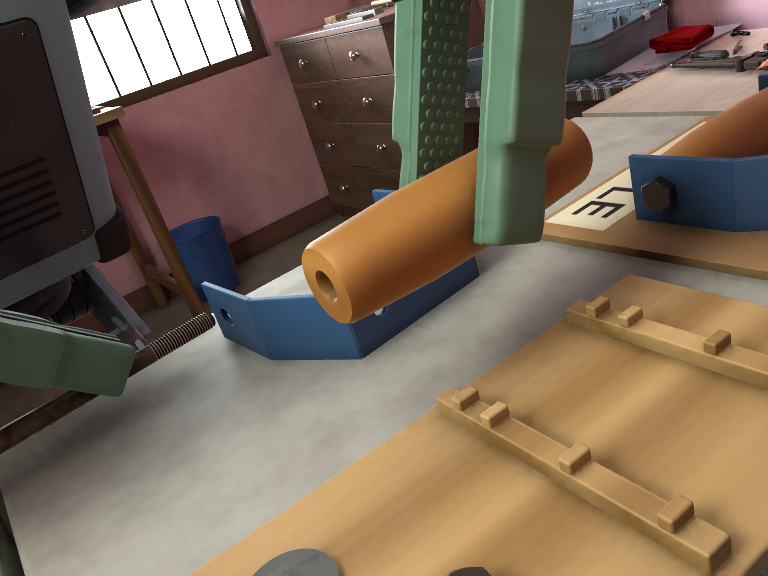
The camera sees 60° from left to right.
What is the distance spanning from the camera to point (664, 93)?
133.7 cm

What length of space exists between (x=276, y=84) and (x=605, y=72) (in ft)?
5.233

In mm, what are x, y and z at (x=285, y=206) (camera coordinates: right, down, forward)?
(-438, -362, 2964)

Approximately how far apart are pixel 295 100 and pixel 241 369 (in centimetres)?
275.8

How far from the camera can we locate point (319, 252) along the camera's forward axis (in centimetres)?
18.2

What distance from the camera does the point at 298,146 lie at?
9.656 ft

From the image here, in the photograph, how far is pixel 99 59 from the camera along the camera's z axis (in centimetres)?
248.9

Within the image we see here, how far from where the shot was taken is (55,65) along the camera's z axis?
559 mm

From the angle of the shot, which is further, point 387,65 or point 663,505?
point 387,65

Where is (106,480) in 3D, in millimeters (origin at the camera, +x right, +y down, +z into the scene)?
(-101, 70, 242)

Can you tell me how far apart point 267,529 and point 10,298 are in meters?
0.592

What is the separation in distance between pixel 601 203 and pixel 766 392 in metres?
0.162

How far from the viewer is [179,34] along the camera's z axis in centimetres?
263.7

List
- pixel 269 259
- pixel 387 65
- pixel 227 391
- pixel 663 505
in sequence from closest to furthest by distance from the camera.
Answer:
pixel 663 505 < pixel 227 391 < pixel 387 65 < pixel 269 259

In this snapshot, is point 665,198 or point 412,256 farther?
point 665,198

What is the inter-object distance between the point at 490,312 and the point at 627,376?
0.255ft

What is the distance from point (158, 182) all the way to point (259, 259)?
517mm

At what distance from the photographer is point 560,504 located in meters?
0.165

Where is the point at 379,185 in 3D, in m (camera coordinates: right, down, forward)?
(-0.018, -0.406, 2.640)

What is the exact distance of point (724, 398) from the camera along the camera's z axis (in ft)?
0.594

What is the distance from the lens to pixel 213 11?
106.12 inches

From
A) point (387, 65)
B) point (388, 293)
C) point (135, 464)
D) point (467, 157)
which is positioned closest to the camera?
point (388, 293)

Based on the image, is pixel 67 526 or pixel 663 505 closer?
pixel 663 505
